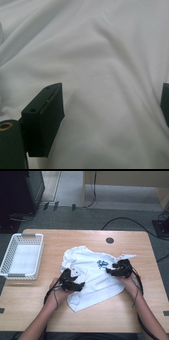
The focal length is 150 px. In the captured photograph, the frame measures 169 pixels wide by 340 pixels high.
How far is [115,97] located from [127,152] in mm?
38

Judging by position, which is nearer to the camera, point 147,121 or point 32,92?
point 147,121

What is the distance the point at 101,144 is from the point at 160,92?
5.7 cm

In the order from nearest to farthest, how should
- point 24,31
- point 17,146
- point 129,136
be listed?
point 17,146, point 129,136, point 24,31

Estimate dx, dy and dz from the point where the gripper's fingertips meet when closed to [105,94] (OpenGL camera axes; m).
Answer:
(-0.005, 0.000, -0.001)

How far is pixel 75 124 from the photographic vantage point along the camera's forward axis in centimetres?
9.3

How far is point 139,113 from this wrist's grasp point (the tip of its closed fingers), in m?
0.02

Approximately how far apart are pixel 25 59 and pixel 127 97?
0.09 meters

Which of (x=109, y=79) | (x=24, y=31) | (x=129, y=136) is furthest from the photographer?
(x=24, y=31)

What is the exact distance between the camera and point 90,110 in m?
0.11

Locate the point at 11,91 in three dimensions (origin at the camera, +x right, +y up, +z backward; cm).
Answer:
(-5.7, -0.6, -12.6)

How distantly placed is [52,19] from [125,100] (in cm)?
11.0

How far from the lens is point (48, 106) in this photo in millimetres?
75

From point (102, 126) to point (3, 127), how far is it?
5.9cm

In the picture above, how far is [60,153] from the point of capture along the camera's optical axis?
0.09 metres

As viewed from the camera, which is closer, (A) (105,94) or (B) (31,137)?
(B) (31,137)

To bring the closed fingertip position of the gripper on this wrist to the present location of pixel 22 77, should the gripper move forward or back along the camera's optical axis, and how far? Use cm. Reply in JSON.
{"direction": "forward", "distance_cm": 1.8}

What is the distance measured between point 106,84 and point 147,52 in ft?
0.15

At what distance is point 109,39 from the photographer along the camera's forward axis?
0.14 m

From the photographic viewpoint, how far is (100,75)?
0.12 m

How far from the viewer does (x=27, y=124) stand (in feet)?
0.22

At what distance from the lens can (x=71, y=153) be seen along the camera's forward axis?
8.5 cm

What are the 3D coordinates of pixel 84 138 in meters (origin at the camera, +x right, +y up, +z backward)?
(0.000, -0.031, -0.088)

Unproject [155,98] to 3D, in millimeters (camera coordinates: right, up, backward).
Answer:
(51, -10, -106)

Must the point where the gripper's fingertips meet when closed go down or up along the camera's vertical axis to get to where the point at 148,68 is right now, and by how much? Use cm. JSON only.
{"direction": "up", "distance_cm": 2.1}

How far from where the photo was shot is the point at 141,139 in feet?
0.31

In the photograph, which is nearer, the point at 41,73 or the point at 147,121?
the point at 147,121
